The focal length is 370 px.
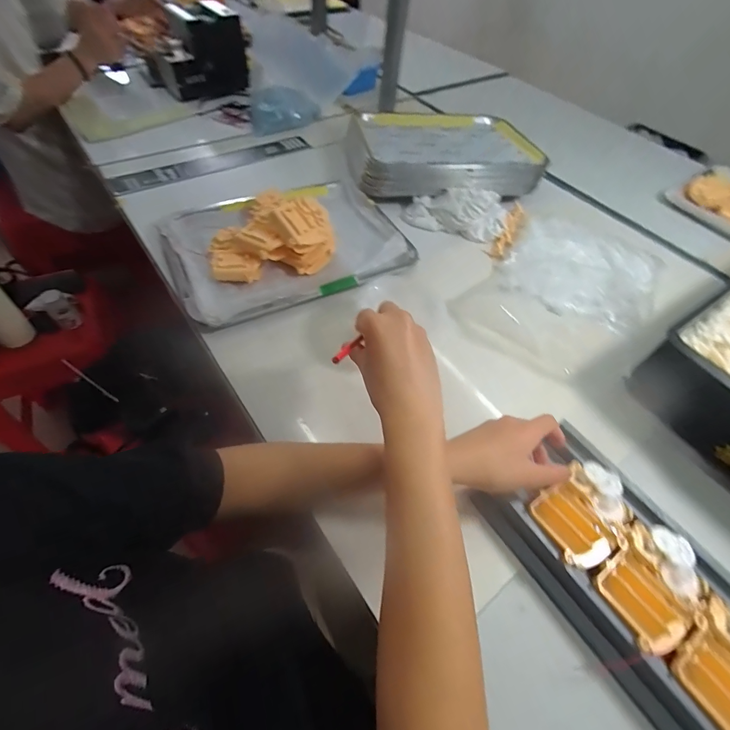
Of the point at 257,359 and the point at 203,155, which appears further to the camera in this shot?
the point at 203,155

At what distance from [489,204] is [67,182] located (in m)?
1.043

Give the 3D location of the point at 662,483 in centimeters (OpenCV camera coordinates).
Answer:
(36.1, 14.4, 44.9)

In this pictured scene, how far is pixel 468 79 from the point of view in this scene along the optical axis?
1.062 meters

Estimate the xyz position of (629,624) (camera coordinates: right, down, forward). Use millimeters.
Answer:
(218, 214, 304)

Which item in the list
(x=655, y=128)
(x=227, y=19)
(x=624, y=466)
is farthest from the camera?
(x=655, y=128)

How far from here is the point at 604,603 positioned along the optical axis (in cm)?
31.3

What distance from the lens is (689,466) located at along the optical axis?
1.477ft

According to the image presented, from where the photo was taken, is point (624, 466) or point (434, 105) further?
point (434, 105)

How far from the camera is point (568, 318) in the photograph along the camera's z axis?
22.07 inches

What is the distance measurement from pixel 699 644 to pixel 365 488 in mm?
292

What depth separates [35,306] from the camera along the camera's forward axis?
81.1 centimetres

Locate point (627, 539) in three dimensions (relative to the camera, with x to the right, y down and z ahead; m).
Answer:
(0.242, 0.161, 0.341)

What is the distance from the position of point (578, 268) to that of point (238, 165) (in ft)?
2.192

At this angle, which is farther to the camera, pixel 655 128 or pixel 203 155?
pixel 655 128

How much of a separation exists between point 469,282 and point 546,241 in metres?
0.141

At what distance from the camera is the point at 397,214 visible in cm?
70.3

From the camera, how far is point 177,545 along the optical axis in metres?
0.321

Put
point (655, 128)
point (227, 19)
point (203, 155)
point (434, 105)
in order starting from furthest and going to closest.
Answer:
1. point (655, 128)
2. point (434, 105)
3. point (227, 19)
4. point (203, 155)

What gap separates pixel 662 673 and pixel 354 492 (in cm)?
28.0

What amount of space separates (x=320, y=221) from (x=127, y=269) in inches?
39.52

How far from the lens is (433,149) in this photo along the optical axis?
760mm

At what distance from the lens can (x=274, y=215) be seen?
495 mm
